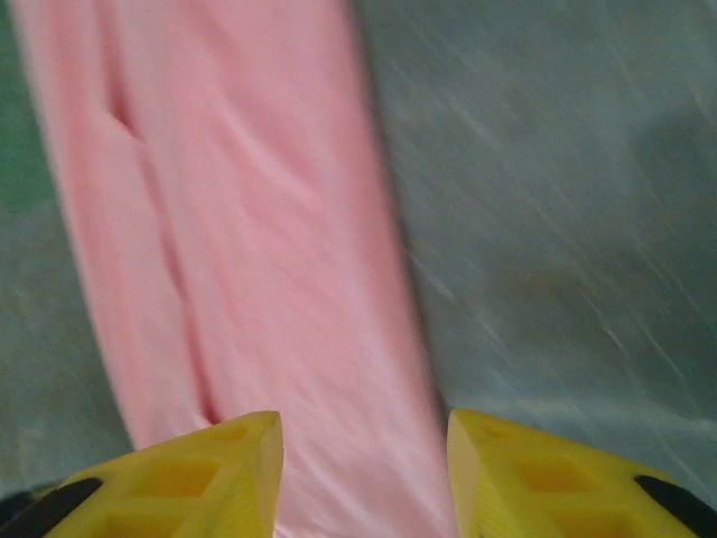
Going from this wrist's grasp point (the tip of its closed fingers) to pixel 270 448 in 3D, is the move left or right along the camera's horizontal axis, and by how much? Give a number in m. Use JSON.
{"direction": "left", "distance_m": 0.018}

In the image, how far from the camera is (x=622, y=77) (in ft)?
0.322

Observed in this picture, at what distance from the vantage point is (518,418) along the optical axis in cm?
12.7

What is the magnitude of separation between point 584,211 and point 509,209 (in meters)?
0.019

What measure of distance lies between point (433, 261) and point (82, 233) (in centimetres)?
24.4

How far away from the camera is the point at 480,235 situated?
0.124m

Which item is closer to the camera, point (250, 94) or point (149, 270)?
point (250, 94)

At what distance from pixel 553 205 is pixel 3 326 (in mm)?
501

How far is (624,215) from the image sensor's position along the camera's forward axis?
0.337 ft

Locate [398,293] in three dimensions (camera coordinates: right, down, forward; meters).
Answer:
(0.011, 0.009, 0.142)

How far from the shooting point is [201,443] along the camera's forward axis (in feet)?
0.246

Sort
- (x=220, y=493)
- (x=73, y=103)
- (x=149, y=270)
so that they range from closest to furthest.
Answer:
(x=220, y=493) < (x=149, y=270) < (x=73, y=103)

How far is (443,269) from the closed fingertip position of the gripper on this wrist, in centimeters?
5.7

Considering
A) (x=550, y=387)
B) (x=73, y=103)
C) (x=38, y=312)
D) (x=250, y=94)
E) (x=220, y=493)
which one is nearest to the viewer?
(x=220, y=493)

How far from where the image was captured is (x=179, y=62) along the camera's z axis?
0.188 metres

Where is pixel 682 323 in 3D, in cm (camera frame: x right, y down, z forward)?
(7.3, 1.3, 10.0)

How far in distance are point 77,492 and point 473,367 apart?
0.337ft

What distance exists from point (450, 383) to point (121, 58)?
217 mm

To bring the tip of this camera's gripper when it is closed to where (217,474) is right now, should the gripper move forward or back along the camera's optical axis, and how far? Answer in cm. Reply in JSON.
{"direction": "back", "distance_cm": 2.8}

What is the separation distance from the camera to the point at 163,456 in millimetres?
71

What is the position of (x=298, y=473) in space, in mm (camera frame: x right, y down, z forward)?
(-28, 89, 187)

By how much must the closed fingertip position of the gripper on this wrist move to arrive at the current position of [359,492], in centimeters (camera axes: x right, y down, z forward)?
(-0.2, 5.3, 7.6)

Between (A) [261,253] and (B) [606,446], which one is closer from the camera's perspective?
(B) [606,446]

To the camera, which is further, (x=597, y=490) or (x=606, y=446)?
(x=606, y=446)

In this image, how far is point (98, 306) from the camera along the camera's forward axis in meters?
0.278

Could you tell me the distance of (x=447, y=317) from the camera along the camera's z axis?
13.5cm
